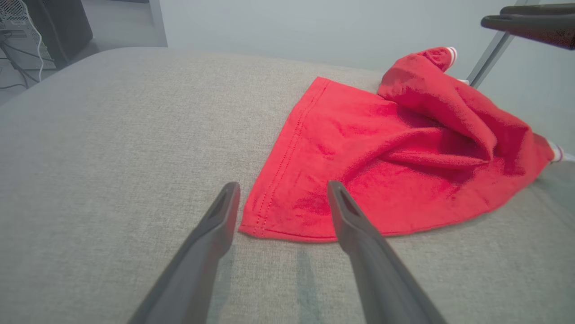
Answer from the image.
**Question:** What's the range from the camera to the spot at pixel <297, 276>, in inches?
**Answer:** It's about 5.2 in away.

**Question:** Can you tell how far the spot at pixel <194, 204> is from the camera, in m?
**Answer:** Approximately 0.153 m.

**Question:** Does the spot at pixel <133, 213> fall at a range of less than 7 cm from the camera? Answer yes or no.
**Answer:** no

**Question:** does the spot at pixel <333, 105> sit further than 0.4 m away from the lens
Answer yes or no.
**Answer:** no

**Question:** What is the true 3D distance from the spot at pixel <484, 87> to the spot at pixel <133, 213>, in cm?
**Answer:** approx 96.9 cm

